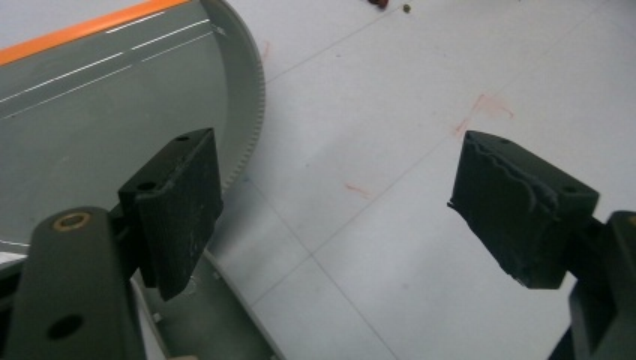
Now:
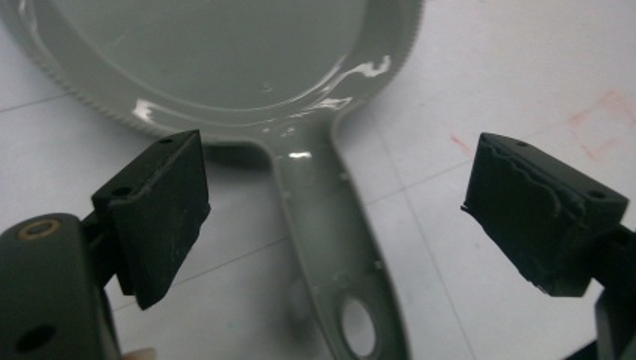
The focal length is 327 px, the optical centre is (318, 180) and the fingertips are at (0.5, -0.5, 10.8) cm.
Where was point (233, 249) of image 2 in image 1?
out of view
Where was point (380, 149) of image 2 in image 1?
[277, 222]
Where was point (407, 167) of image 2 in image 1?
[309, 231]
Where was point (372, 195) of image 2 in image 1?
[280, 272]
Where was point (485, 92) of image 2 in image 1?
[366, 133]
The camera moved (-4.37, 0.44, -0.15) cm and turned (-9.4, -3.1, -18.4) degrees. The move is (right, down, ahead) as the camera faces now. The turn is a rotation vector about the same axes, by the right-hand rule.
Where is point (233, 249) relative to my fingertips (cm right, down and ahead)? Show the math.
Match in image 1: out of view, so can't triangulate
Depth: about 14.1 cm
Right of the camera = (x - centre x) * depth / focal length = (233 - 318) * 14.1 / 327 = -3.7 cm
Down from the camera = (y - centre y) * depth / focal length = (249 - 180) * 14.1 / 327 = 3.0 cm
Offset = (right, down, depth) - fingertips = (-3.7, 3.0, 14.1) - (0.5, -0.5, 10.8) = (-4.2, 3.5, 3.3) cm
Between the fingers? no
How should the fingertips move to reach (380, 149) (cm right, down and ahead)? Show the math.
Match in image 1: (277, 222)
Lens distortion: small
With the camera's turn undone = (277, 222) rotated by (9.4, 3.1, 18.4) degrees = (292, 157)
Disparity in x = 292 - 380 = -88 px
Pixels from centre = 292 - 318 = -26 px
Depth = (focal length * move right - pixels from centre * move ahead) / disparity = (327 * (-4.37) - (-26) * (-0.15)) / (-88) = (-1428.99 - 3.9) / (-88) = -1432.89 / (-88) = 16.3 cm
Right of the camera = (x - centre x) * depth / focal length = (380 - 318) * 16.3 / 327 = 3.1 cm
Down from the camera = (y - centre y) * depth / focal length = (149 - 180) * 16.3 / 327 = -1.5 cm
Offset = (right, down, depth) - fingertips = (3.1, -1.5, 16.3) - (0.5, -0.5, 10.8) = (2.6, -1.0, 5.5) cm
Between the fingers? no
